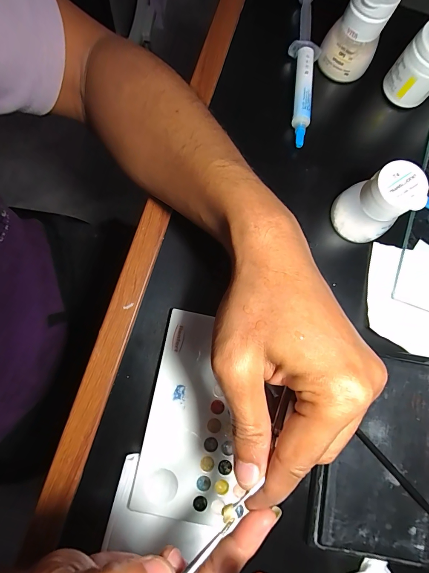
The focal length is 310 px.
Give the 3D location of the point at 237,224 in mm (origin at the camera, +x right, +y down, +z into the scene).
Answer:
(12, -34, 169)

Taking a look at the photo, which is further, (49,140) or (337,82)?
(49,140)

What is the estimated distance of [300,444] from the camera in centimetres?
14.1

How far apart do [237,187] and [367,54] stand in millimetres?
224

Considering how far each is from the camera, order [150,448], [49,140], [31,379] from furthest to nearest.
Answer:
[49,140] > [31,379] > [150,448]

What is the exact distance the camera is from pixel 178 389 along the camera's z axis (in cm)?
23.7

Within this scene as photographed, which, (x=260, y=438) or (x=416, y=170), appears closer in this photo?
(x=260, y=438)

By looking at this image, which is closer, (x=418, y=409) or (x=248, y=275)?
(x=248, y=275)

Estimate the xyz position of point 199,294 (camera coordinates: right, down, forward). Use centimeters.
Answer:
(-1.5, 0.7, 28.5)

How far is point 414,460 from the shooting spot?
0.780ft

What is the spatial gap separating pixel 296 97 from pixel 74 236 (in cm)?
40.2

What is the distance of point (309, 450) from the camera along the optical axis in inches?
5.48

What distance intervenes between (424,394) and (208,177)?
237mm

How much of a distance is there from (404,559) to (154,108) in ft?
1.212

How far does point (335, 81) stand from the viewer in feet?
0.995

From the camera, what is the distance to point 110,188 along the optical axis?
110.0cm

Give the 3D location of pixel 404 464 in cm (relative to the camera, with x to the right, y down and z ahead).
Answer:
(14.5, 13.6, 23.6)

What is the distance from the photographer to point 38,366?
43.9cm

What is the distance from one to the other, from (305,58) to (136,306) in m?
0.277

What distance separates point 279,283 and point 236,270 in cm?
2.5

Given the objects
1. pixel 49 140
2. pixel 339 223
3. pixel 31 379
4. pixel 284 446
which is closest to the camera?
pixel 284 446

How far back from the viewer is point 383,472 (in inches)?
9.21

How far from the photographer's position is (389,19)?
0.840 feet
